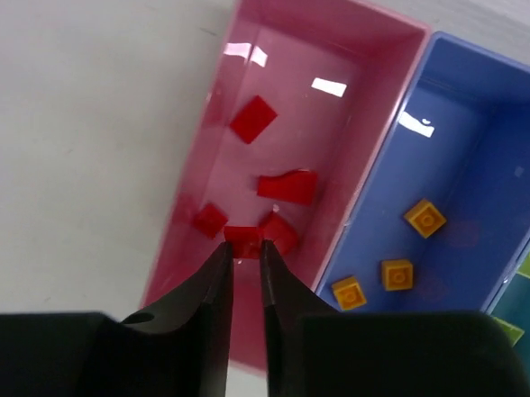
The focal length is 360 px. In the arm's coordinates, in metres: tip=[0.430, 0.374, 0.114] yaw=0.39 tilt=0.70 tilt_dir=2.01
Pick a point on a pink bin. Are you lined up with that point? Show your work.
Pink bin: at (329, 58)
Spot straight below the gripper: (257, 213)
Error right in the picture ≈ 0.042 m
Error up in the picture ≈ 0.092 m
Picture right, in the arm's axes = (cos(yaw), sin(yaw)) = (cos(0.39), sin(0.39)) = (0.925, 0.380)
Picture up, in the arm's axes = (-sin(yaw), cos(yaw)) = (-0.380, 0.925)
Move = error right * picture right + error up * picture up = 0.042 * (0.925, 0.380) + 0.092 * (-0.380, 0.925) = (0.004, 0.101) m
Target = tip + move = (0.430, 0.374) + (0.004, 0.101) = (0.434, 0.475) m
Length of the move = sqrt(0.004^2 + 0.101^2) = 0.101 m
Lined up (within 0.02 m)? 0.101 >= 0.02, so no
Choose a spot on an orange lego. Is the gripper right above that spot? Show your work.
Orange lego: at (424, 217)
Spot straight below the gripper: (257, 213)
Error right in the picture ≈ 0.100 m
Error up in the picture ≈ 0.000 m
Picture right, in the arm's axes = (cos(yaw), sin(yaw)) = (cos(0.39), sin(0.39)) = (0.925, 0.380)
Picture up, in the arm's axes = (-sin(yaw), cos(yaw)) = (-0.380, 0.925)
Move = error right * picture right + error up * picture up = 0.100 * (0.925, 0.380) + 0.000 * (-0.380, 0.925) = (0.093, 0.038) m
Target = tip + move = (0.430, 0.374) + (0.093, 0.038) = (0.523, 0.412) m
Length of the move = sqrt(0.093^2 + 0.038^2) = 0.100 m
Lined up (within 0.02 m)? 0.100 >= 0.02, so no
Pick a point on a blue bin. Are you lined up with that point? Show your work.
Blue bin: at (463, 148)
Spot straight below the gripper: (257, 213)
Error right in the picture ≈ 0.123 m
Error up in the picture ≈ 0.040 m
Picture right, in the arm's axes = (cos(yaw), sin(yaw)) = (cos(0.39), sin(0.39)) = (0.925, 0.380)
Picture up, in the arm's axes = (-sin(yaw), cos(yaw)) = (-0.380, 0.925)
Move = error right * picture right + error up * picture up = 0.123 * (0.925, 0.380) + 0.040 * (-0.380, 0.925) = (0.099, 0.084) m
Target = tip + move = (0.430, 0.374) + (0.099, 0.084) = (0.529, 0.458) m
Length of the move = sqrt(0.099^2 + 0.084^2) = 0.130 m
Lined up (within 0.02 m)? 0.130 >= 0.02, so no
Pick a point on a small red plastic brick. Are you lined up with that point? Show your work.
Small red plastic brick: at (255, 116)
Spot straight below the gripper: (257, 213)
Error right in the picture ≈ 0.000 m
Error up in the picture ≈ 0.060 m
Picture right, in the arm's axes = (cos(yaw), sin(yaw)) = (cos(0.39), sin(0.39)) = (0.925, 0.380)
Picture up, in the arm's axes = (-sin(yaw), cos(yaw)) = (-0.380, 0.925)
Move = error right * picture right + error up * picture up = 0.000 * (0.925, 0.380) + 0.060 * (-0.380, 0.925) = (-0.023, 0.056) m
Target = tip + move = (0.430, 0.374) + (-0.023, 0.056) = (0.407, 0.430) m
Length of the move = sqrt((-0.023)^2 + 0.056^2) = 0.061 m
Lined up (within 0.02 m)? 0.061 >= 0.02, so no
